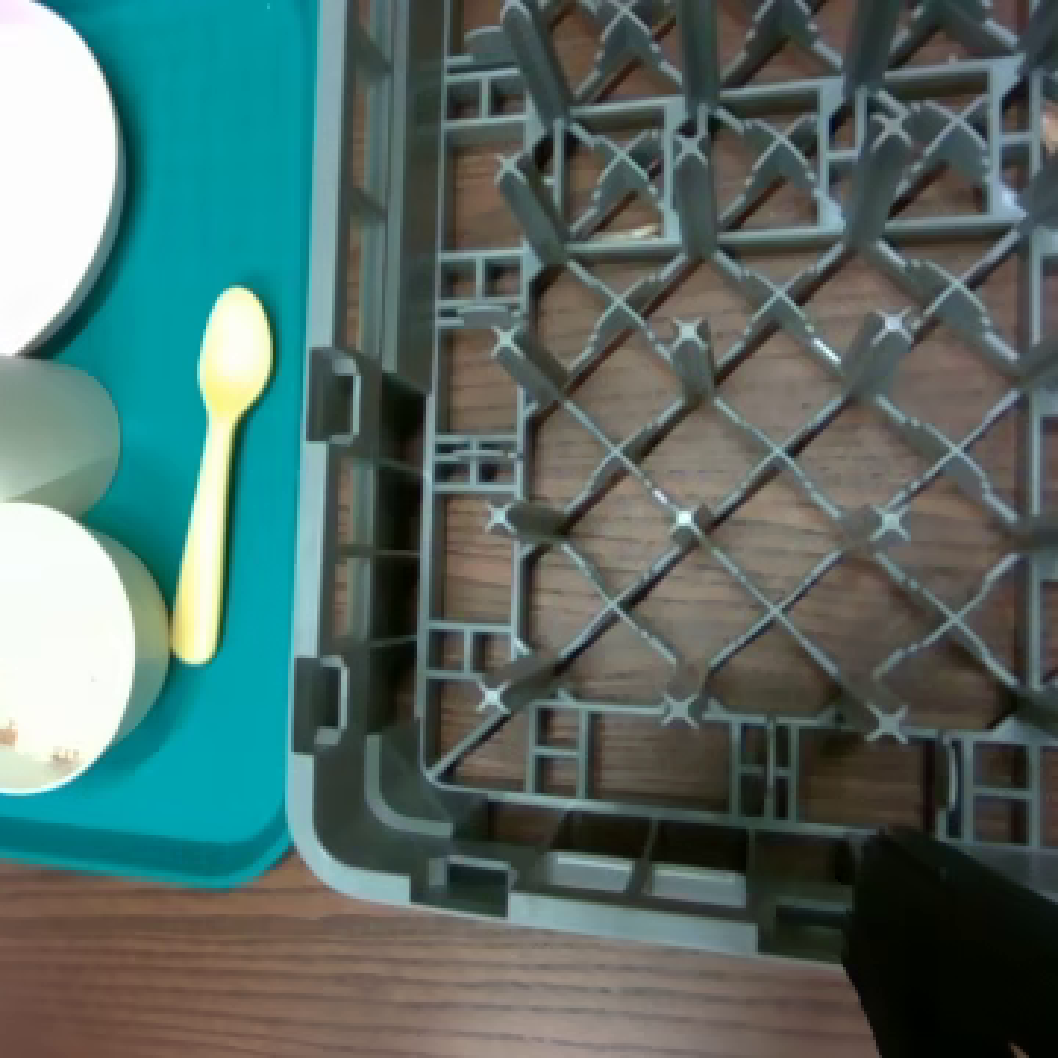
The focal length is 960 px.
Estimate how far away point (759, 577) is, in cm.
33.8
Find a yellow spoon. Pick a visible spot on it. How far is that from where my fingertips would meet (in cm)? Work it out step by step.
Where the fingertips would meet: at (406, 874), depth ≈ 9.5 cm
Yellow spoon: at (236, 342), depth ≈ 40.4 cm
Ahead = object depth - fingertip depth = 40.4 - 9.5 = 30.9 cm
Right of the fingertips ≈ -7.2 cm
Down from the fingertips ≈ -11.2 cm
Total distance = √(ahead² + right² + down²) = √(30.9² + (-7.2)² + (-11.2)²) = 33.6 cm
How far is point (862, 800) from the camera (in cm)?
32.2
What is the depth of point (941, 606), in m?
0.31
